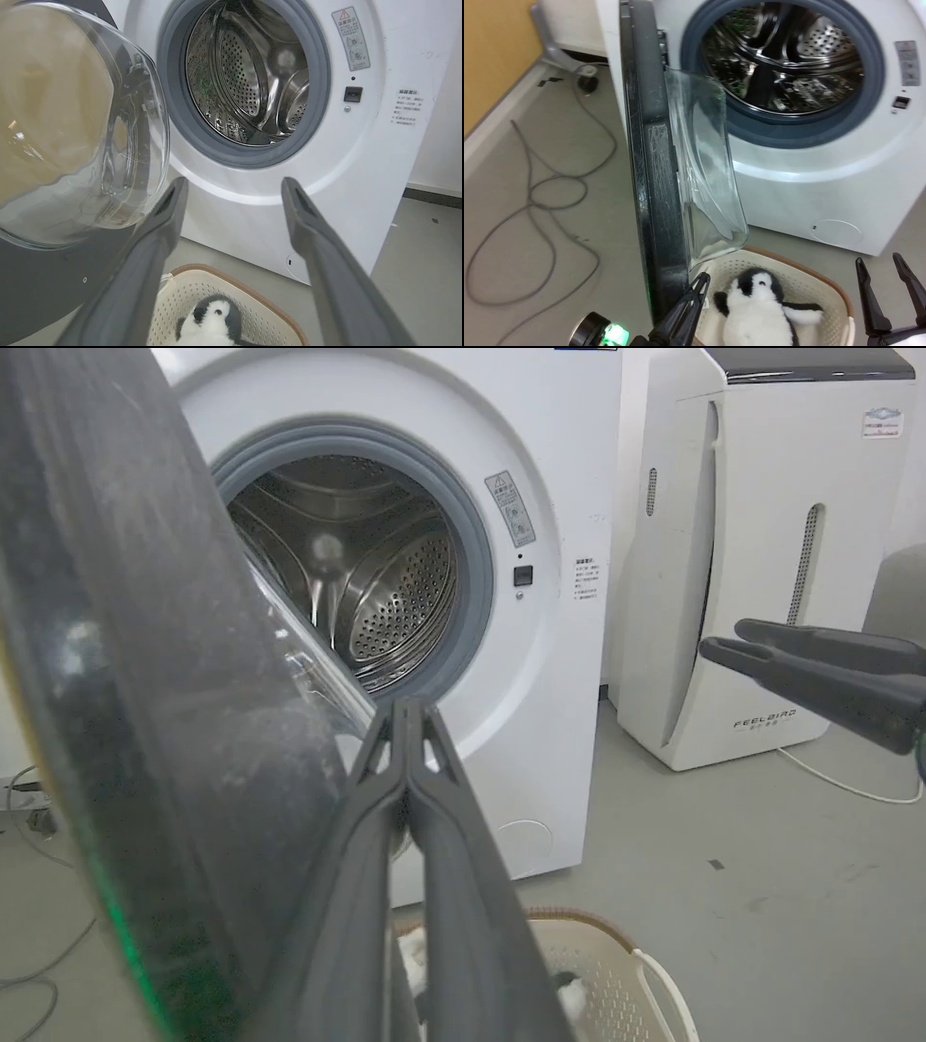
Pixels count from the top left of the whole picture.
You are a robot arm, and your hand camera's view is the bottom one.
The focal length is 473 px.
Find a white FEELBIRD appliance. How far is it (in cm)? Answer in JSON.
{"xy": [749, 540], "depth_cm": 71.8}
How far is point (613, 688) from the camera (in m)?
1.184
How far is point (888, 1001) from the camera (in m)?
0.512
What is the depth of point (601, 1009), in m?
0.486
